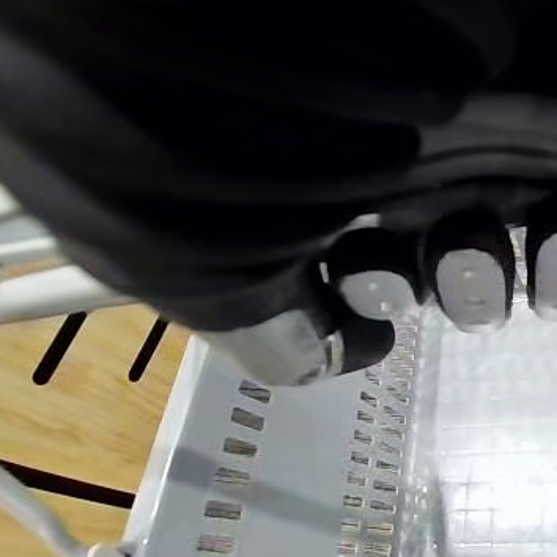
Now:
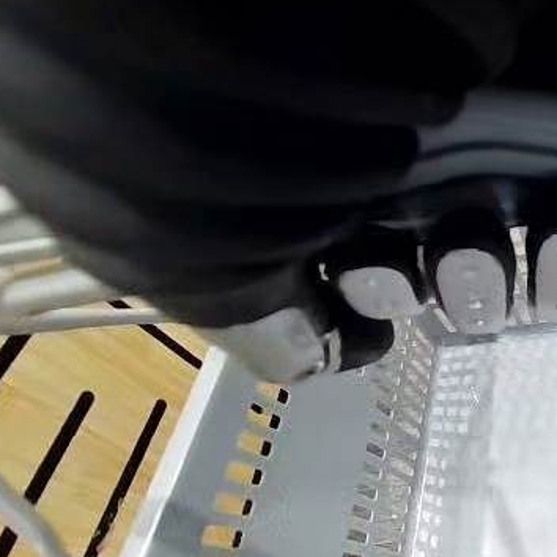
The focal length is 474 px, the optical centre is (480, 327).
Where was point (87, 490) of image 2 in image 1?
hidden
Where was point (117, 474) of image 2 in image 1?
hidden
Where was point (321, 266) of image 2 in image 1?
on the gripper
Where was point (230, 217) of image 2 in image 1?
on the gripper
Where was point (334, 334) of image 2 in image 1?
on the gripper
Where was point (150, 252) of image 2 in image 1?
on the gripper
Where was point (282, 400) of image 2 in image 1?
hidden
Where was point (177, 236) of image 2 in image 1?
on the gripper
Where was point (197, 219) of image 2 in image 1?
on the gripper
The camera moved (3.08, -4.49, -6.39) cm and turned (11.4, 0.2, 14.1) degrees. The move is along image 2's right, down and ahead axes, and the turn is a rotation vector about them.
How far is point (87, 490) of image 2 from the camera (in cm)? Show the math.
Match in image 1: hidden, so can't triangulate
Depth ≈ 53.9 cm
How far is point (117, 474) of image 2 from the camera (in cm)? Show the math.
Match in image 1: hidden, so can't triangulate
Depth ≈ 57.9 cm
